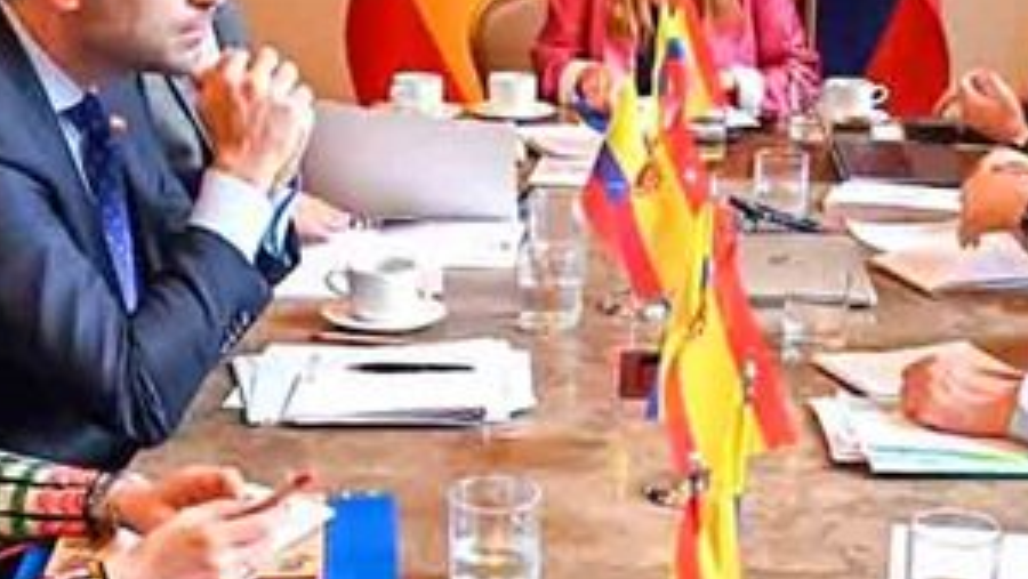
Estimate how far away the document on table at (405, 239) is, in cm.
261.1
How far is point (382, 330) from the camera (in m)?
2.258
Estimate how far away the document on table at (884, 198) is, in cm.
294.1
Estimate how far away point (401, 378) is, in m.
2.047
